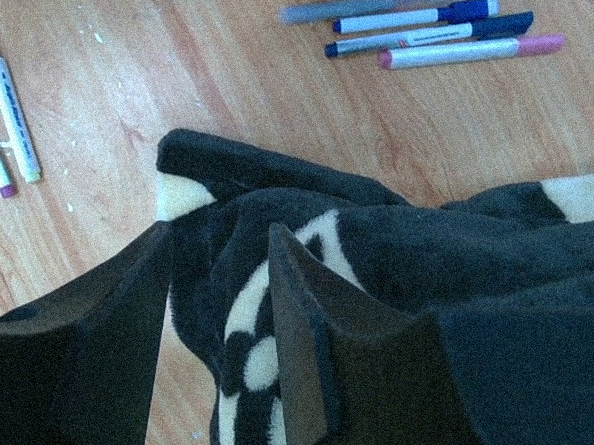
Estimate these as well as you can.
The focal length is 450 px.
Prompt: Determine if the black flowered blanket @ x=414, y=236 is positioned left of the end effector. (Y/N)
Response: N

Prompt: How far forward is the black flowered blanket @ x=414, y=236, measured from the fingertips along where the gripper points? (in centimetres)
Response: roughly 3 centimetres

